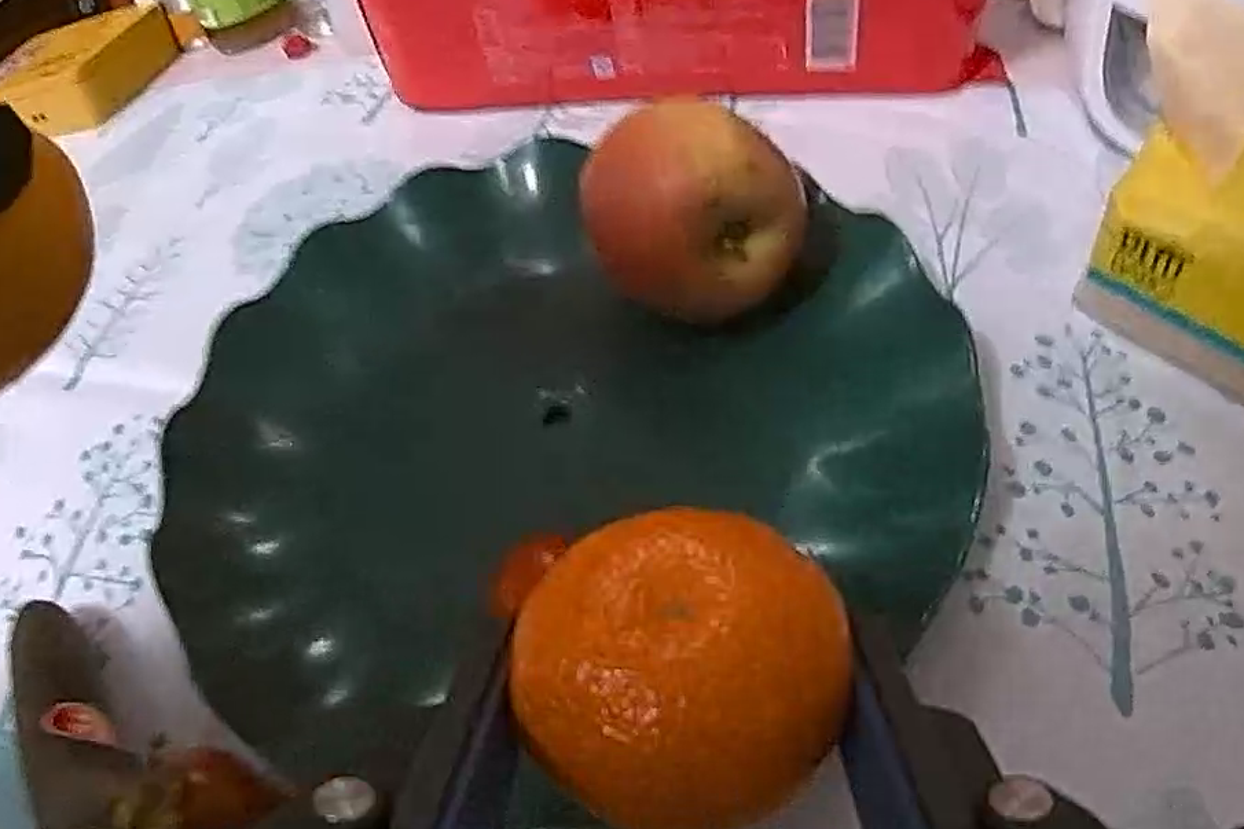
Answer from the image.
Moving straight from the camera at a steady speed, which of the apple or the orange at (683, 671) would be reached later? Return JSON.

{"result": "the apple"}

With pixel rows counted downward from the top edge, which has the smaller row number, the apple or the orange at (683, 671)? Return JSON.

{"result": "the apple"}

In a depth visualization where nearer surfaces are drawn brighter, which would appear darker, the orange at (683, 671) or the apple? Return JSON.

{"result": "the apple"}

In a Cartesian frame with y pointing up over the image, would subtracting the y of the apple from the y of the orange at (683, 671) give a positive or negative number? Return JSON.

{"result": "negative"}

